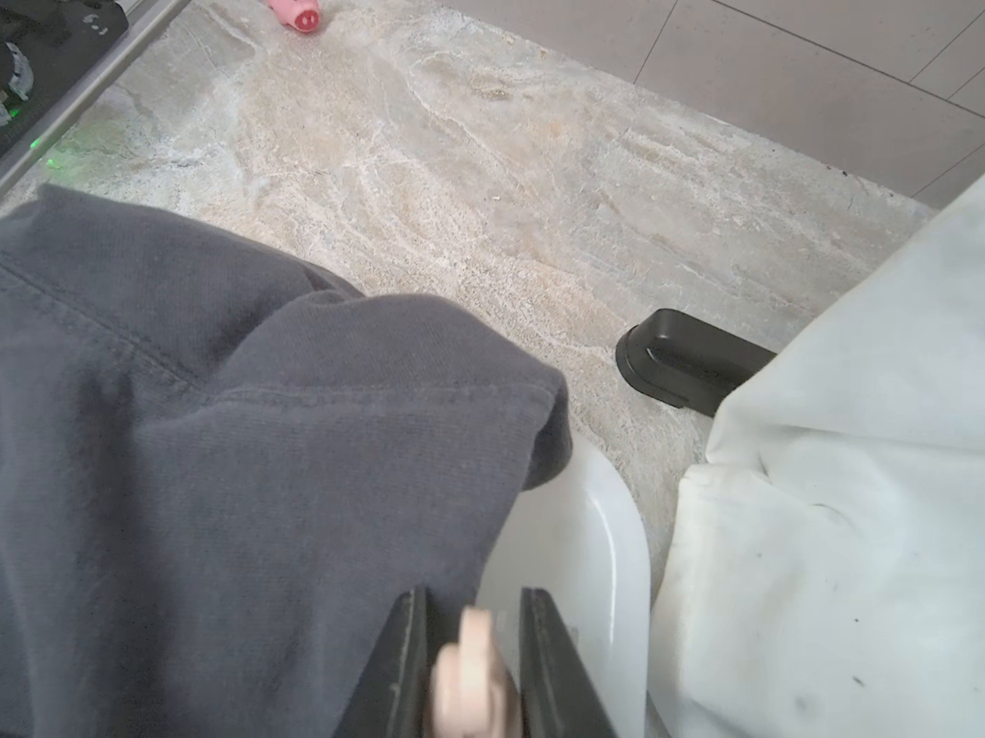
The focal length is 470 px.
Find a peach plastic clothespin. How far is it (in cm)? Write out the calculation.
Position in the image: (474, 676)
Opposite edges: (432, 672), (507, 672)
Apparent span = 507 - 432 = 75 px
Physical span ≈ 1.1 cm
Depth = focal length * physical span / apparent span = 470 * 1.1 / 75 = 6.9 cm
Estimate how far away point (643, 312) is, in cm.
30.9
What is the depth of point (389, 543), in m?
0.11
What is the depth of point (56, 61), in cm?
29.3
